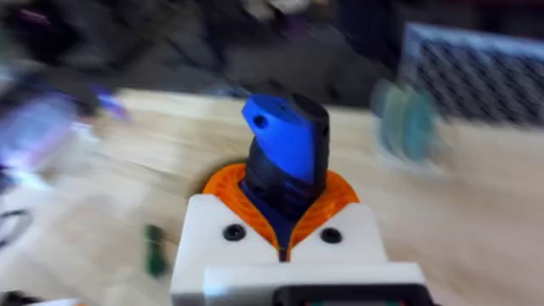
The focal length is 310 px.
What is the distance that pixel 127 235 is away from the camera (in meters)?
0.60

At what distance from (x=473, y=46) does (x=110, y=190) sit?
1438mm

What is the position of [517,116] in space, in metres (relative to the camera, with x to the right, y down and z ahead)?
(0.958, -0.129, 1.230)

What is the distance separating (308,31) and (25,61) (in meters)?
2.16

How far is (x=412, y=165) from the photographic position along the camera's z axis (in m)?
0.53

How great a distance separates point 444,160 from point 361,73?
180.1 centimetres

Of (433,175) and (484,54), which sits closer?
(433,175)

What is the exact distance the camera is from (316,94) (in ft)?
7.22

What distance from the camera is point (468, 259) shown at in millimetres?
418

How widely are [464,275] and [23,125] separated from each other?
972 millimetres

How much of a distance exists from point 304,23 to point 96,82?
2161 mm

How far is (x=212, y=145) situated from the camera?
2.398 feet

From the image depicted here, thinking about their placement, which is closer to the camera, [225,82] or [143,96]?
[143,96]

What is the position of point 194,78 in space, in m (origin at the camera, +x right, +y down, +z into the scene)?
(-0.708, -0.611, 2.708)

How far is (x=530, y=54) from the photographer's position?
1174mm

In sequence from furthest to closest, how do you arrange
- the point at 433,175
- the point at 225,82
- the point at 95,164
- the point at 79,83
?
the point at 79,83 > the point at 225,82 > the point at 95,164 > the point at 433,175

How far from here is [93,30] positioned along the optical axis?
310.4cm

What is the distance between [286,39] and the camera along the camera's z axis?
2905 millimetres

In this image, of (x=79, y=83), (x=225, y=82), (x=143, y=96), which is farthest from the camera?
(x=79, y=83)

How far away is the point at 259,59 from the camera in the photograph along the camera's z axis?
108.61 inches

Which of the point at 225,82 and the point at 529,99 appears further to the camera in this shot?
the point at 225,82

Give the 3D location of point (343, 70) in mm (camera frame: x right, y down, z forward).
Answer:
(505, -576, 2302)

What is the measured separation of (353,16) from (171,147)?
50.60 inches
